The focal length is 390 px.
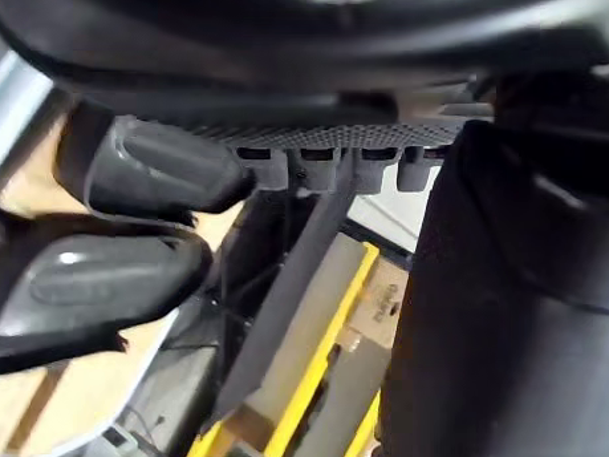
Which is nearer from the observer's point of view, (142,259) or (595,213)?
(595,213)

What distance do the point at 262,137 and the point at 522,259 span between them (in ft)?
0.19

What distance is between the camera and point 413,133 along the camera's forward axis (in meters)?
0.08

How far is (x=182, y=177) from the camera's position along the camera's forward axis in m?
0.47

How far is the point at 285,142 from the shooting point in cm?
8.7

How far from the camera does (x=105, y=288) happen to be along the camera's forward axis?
45.4 cm

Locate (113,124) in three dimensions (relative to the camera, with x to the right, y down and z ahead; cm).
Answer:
(-15.4, -8.5, 33.8)

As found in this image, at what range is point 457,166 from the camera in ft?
0.18

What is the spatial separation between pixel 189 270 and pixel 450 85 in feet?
1.81

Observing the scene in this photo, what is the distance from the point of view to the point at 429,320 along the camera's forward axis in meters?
0.06

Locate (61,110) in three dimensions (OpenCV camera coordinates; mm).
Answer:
(-188, -92, 327)

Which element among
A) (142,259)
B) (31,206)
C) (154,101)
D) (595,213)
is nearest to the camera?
(595,213)

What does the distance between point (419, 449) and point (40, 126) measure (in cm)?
36.3

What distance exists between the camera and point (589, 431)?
46 mm

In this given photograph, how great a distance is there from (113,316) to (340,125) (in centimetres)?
49.1

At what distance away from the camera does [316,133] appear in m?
0.08

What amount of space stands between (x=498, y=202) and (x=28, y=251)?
0.39m

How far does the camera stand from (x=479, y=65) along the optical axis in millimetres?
46

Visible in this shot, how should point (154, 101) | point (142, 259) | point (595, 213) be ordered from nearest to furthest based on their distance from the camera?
point (595, 213) → point (154, 101) → point (142, 259)

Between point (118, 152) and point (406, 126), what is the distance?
0.36 meters

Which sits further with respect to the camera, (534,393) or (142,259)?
(142,259)

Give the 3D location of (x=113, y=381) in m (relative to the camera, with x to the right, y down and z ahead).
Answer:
(-0.286, 0.231, 0.637)
